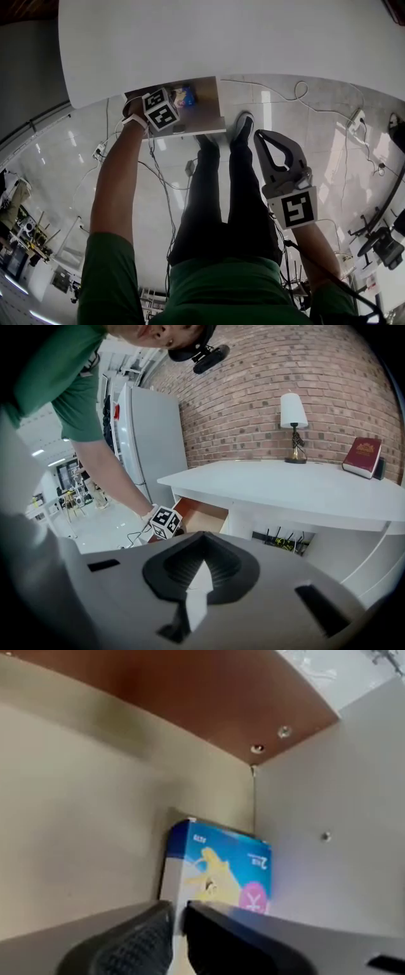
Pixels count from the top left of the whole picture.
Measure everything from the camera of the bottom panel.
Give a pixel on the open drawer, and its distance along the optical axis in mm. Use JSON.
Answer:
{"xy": [10, 814], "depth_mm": 89}

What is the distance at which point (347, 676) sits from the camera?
131.2 cm

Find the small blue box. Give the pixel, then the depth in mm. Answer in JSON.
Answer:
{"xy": [221, 863], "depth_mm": 137}

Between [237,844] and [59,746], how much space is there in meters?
0.144

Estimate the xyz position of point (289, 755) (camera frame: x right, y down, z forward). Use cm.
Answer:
(8.4, -5.3, 18.6)

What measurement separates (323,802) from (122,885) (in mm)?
155

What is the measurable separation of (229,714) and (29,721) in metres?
0.154

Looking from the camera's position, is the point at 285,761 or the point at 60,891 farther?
the point at 285,761

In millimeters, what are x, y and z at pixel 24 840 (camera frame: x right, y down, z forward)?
(-101, 18, 92)

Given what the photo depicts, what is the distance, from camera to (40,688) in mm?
109

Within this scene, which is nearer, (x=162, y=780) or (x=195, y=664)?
(x=195, y=664)

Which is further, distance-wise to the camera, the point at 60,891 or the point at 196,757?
the point at 196,757

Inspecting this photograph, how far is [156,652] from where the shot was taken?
110mm

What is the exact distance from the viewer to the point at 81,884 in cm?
10.8

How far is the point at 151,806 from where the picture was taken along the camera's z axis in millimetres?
147

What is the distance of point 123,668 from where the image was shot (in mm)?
121

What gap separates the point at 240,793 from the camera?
20.3cm

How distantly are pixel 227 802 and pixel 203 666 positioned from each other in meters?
0.115

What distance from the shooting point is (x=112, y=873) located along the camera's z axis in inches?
4.76
